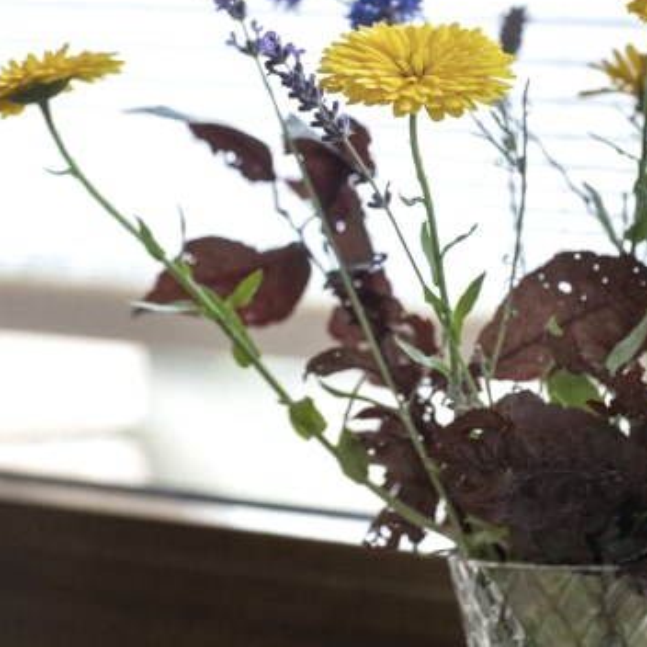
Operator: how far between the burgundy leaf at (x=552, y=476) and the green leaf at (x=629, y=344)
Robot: My estimate is 5.3 cm.
